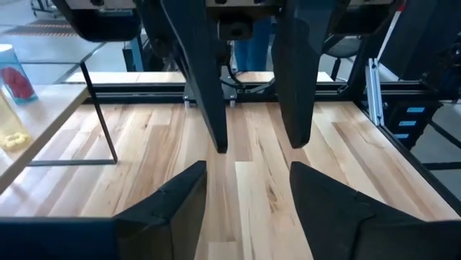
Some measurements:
**Question:** The gripper tips — how far from the translucent blue bottle (centimeters)? Digits only.
**Answer:** 30.4

